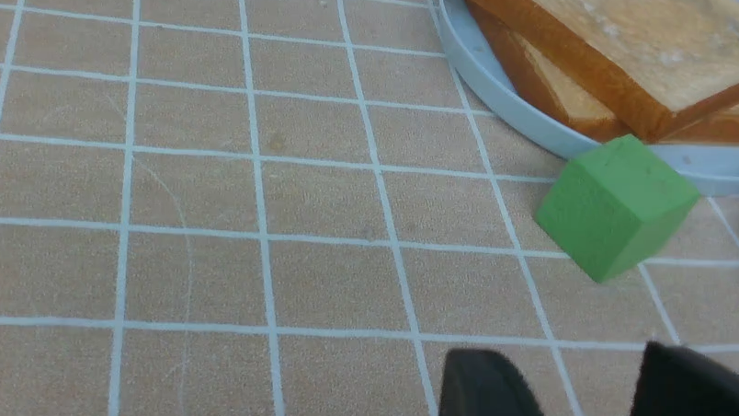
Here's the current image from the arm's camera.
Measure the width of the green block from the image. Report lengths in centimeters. 4.7 cm.
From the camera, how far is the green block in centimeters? 28.7 cm.
